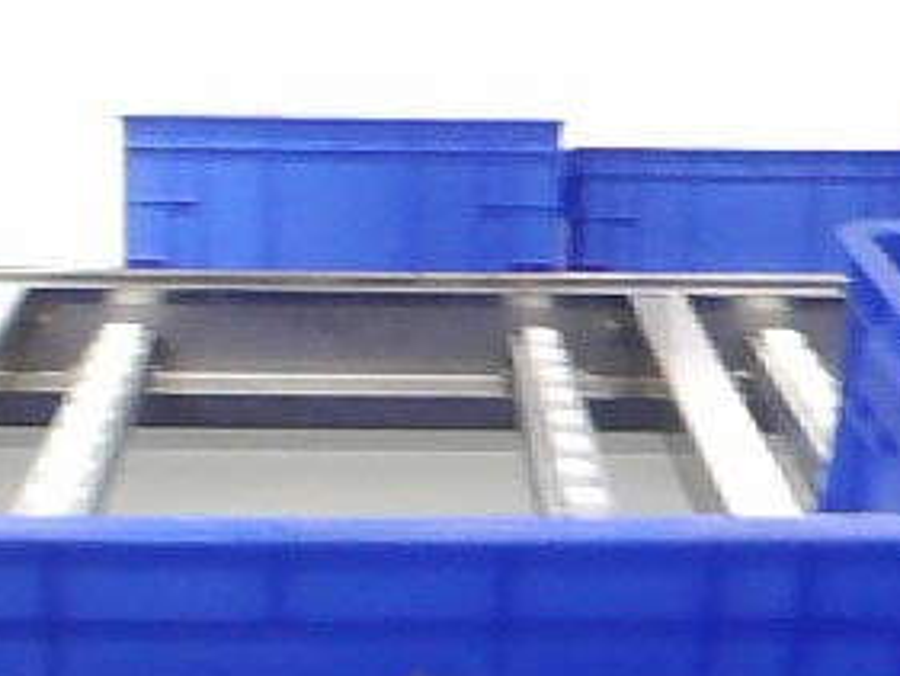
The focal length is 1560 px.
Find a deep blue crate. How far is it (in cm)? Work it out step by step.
Pixel: (302, 193)
Endpoints: (128, 191), (557, 198)
Apparent size = sqrt((557 - 128)^2 + (198 - 191)^2) = 429 px
Actual size ≈ 34.4 cm
Distance = focal length * actual size / apparent size = 1560 * 34.4 / 429 = 125.1 cm
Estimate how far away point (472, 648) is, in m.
0.464
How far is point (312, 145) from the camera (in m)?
1.237
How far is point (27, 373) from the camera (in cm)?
100.2
